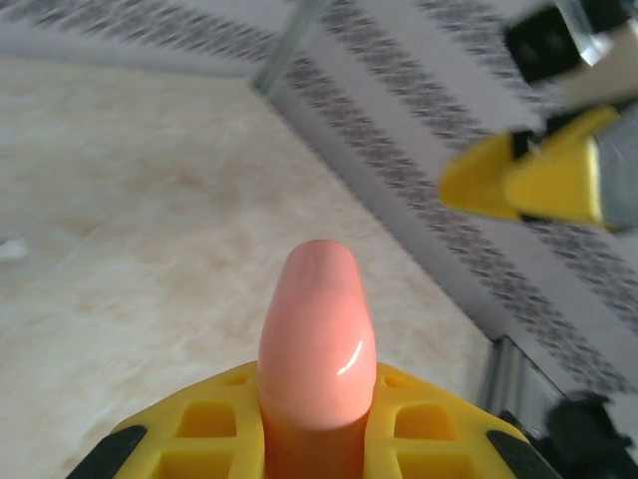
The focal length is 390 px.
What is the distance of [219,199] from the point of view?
51.4 cm

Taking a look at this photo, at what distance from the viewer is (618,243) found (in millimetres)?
632

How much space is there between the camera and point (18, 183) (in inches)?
13.97

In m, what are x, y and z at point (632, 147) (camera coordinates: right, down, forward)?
(0.139, -0.041, 0.168)

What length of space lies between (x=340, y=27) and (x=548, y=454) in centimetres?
76.6

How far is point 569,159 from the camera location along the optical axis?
0.166 metres

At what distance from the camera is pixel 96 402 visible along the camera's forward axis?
0.280m

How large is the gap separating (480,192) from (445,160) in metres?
0.529

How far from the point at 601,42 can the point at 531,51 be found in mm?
33

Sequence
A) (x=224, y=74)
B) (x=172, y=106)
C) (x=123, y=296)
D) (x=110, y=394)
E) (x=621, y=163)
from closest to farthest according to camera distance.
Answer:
(x=621, y=163) → (x=110, y=394) → (x=123, y=296) → (x=172, y=106) → (x=224, y=74)

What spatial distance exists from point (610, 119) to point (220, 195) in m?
0.430

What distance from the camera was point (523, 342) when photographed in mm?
749

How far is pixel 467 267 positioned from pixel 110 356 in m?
0.652

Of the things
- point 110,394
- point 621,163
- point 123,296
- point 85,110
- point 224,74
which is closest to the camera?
point 621,163

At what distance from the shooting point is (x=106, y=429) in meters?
0.273

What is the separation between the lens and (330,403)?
0.063m

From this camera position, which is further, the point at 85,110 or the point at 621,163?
the point at 85,110

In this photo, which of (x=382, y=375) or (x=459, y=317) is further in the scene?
(x=459, y=317)

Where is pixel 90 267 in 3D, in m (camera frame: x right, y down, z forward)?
(-0.196, 0.022, 0.344)

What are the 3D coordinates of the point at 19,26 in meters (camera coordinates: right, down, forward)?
(-0.338, -0.249, 0.448)

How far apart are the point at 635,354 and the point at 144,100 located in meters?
0.892

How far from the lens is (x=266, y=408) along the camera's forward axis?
2.62 inches

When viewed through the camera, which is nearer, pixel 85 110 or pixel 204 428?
pixel 204 428
